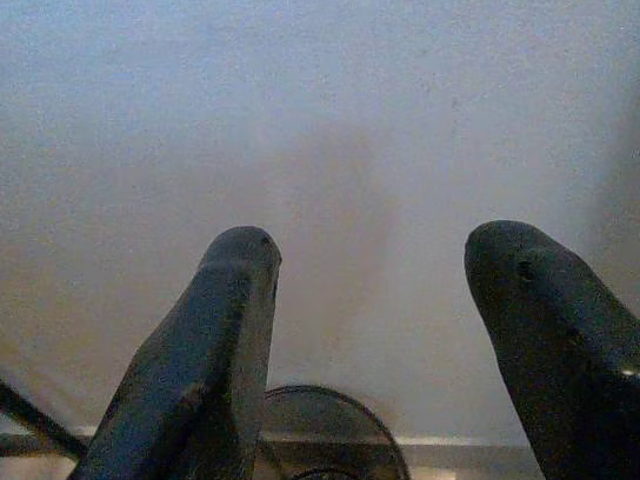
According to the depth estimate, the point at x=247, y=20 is twenty-six centimetres from the camera.
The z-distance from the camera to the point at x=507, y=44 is twenty-six centimetres.
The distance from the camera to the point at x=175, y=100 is thirty-one centimetres.
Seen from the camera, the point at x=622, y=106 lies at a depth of twenty-seven centimetres.
